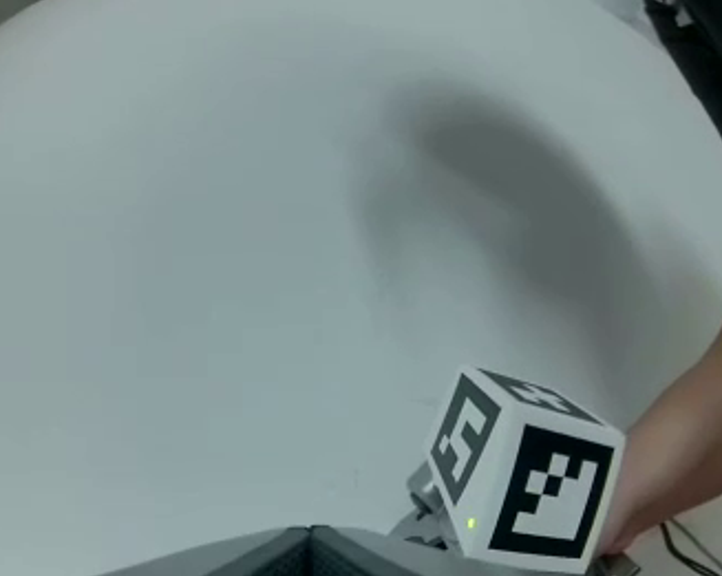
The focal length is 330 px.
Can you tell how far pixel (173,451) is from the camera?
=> Close to 10.3 in.
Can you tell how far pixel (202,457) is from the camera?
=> Close to 10.3 in.
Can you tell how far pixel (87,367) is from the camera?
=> Close to 10.9 in.
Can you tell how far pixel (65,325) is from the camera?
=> Close to 11.3 in.
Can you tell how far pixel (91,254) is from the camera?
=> Close to 12.3 in.
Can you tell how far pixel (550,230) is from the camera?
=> Close to 14.3 in.
